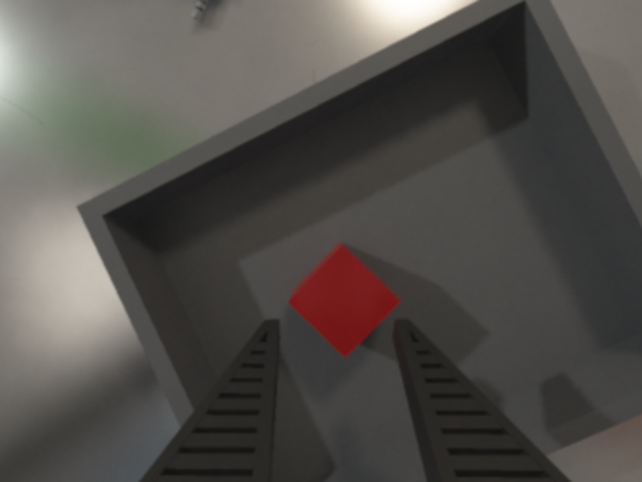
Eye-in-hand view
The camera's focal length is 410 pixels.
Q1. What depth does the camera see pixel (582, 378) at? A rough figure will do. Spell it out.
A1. seventeen centimetres

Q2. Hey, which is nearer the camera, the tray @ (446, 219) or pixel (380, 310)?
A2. pixel (380, 310)

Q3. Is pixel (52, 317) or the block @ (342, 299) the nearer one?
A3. the block @ (342, 299)

